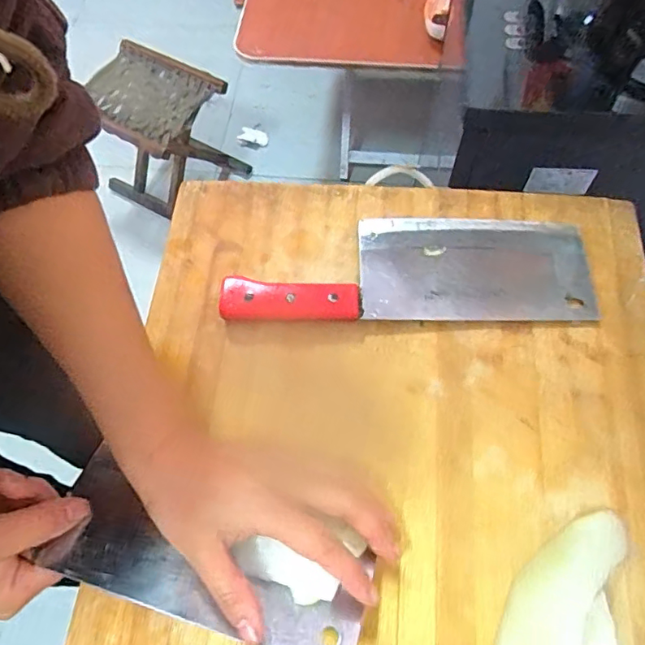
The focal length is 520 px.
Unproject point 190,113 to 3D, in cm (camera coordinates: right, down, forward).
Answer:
(-28.2, -44.7, 111.0)

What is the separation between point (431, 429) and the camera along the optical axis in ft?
1.133

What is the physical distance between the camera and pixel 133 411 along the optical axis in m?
0.288

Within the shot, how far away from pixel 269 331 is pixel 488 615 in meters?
0.225

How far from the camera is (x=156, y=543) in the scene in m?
0.301

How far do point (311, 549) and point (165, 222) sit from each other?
1189 millimetres

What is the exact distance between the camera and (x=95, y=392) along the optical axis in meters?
0.287

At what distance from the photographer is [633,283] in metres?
0.379

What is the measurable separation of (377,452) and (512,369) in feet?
0.360

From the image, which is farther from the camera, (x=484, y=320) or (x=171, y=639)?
(x=484, y=320)

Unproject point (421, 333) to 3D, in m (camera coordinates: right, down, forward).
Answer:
(0.070, 0.008, 0.369)

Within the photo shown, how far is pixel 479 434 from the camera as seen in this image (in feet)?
1.120

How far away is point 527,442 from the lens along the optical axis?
1.109 ft

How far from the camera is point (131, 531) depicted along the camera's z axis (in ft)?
0.999

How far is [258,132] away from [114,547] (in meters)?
1.316

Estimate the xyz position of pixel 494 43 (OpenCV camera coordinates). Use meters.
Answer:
(0.237, -0.385, 0.717)

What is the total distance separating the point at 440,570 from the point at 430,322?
0.159m

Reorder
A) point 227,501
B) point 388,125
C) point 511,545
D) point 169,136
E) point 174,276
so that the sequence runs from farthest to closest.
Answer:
point 388,125, point 169,136, point 174,276, point 511,545, point 227,501

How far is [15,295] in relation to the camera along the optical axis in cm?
27.3

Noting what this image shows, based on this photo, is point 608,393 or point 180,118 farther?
point 180,118

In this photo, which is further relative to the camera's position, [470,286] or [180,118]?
[180,118]

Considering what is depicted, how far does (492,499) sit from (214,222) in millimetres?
286

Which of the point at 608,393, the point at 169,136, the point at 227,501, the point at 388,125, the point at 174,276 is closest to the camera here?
the point at 227,501
